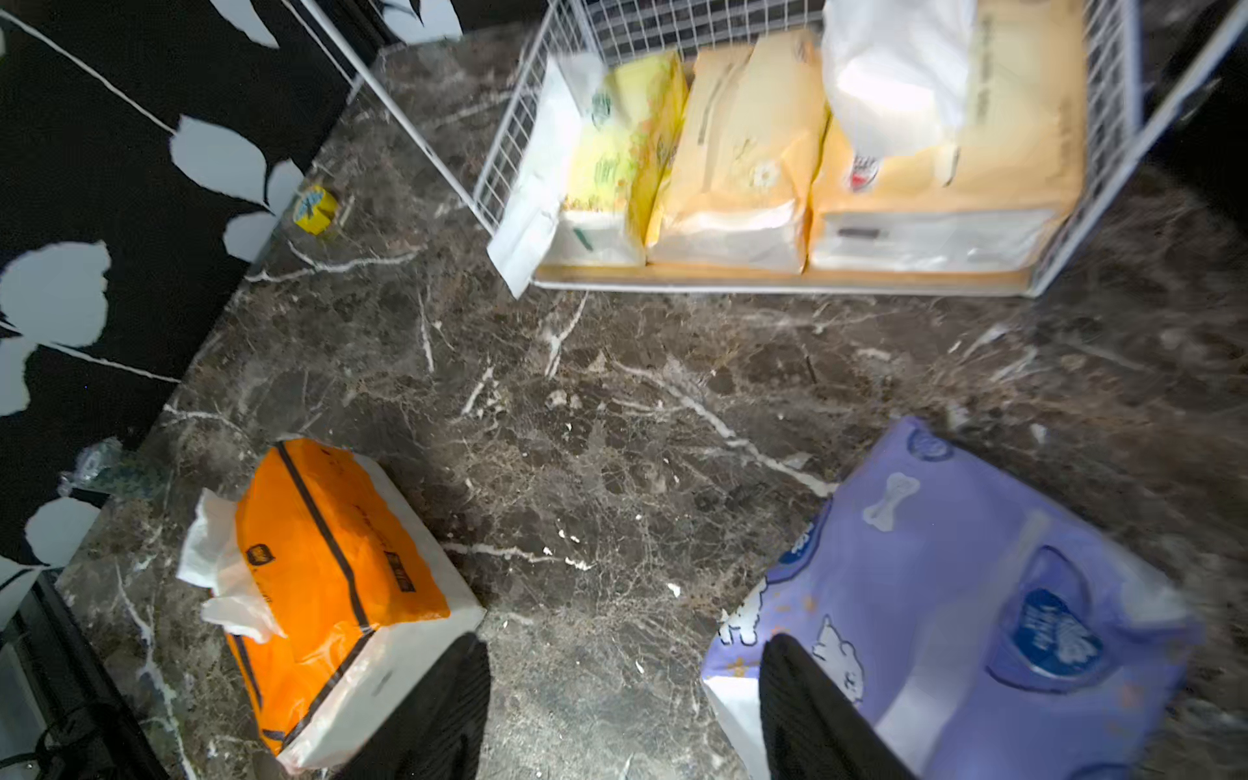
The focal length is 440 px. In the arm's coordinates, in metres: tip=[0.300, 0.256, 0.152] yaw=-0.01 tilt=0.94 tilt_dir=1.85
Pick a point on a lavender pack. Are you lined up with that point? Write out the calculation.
Lavender pack: pixel (979, 595)
Where the gripper would land if lowered straight down: (712, 632)
Error right in the image ≈ 0.091 m
Error up in the image ≈ 0.013 m
Image right, in the arm's axes = (cos(yaw), sin(yaw)) = (cos(-0.01), sin(-0.01)) = (1.000, -0.010)
Image up, in the arm's axes = (-sin(yaw), cos(yaw)) = (0.010, 1.000)
Move = error right · image right + error up · image up = 0.091 · (1.000, -0.010) + 0.013 · (0.010, 1.000) = (0.091, 0.012) m
New position = tip + move = (0.300, 0.256) + (0.091, 0.012) = (0.391, 0.268) m
Length of the move = √(0.091² + 0.012²) = 0.092 m
Lined up (within 0.02 m)? 0.092 ≥ 0.02, so no
